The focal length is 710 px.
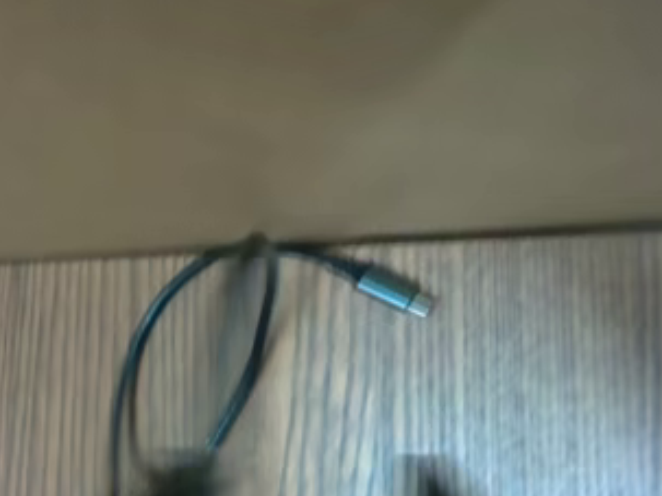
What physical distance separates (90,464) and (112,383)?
3.8 centimetres

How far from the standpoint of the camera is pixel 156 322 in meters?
0.31

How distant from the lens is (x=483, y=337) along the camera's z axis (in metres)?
0.25

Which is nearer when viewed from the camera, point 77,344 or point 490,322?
point 490,322

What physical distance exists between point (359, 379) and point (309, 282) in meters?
0.04

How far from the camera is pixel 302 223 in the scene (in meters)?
0.24

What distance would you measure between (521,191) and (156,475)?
200 millimetres

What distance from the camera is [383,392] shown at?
0.877ft

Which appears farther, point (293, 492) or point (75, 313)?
point (75, 313)

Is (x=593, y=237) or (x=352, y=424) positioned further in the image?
(x=352, y=424)

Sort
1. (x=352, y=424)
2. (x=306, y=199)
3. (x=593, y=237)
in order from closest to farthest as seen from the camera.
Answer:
(x=306, y=199)
(x=593, y=237)
(x=352, y=424)

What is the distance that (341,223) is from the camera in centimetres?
23.7

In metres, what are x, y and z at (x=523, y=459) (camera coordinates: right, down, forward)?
(0.066, 0.072, 0.245)

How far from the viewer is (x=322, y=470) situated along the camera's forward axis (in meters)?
0.27

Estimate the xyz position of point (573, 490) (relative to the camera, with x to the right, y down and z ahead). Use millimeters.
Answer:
(80, 80, 238)

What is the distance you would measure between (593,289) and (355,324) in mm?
87

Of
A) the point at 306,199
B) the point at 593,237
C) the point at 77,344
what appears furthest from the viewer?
the point at 77,344

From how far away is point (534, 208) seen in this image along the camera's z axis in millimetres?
216

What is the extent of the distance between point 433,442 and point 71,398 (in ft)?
0.56

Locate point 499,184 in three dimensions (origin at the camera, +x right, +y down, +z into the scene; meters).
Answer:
(0.045, -0.017, 0.188)

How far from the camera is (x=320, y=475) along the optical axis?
274 millimetres

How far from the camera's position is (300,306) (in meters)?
0.28

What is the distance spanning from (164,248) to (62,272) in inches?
3.00
